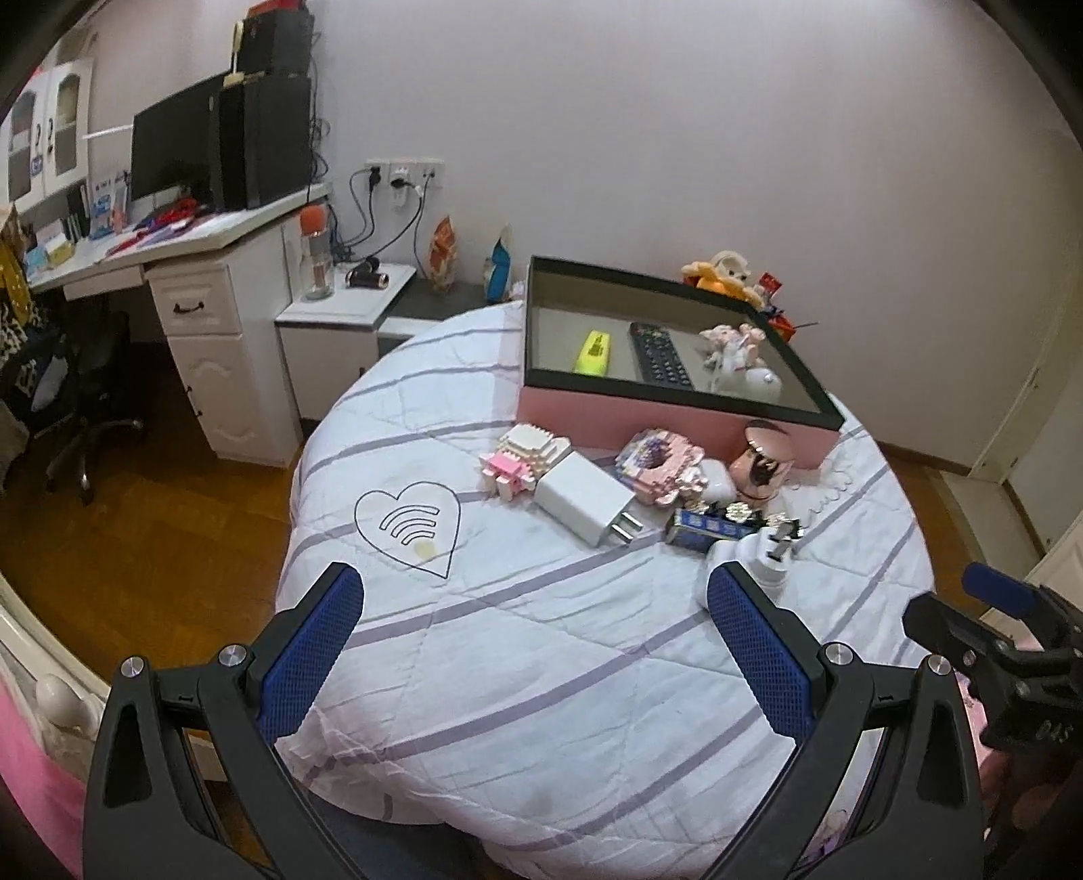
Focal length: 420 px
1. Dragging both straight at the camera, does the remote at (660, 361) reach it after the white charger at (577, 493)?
yes
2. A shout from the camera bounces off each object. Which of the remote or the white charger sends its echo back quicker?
the white charger
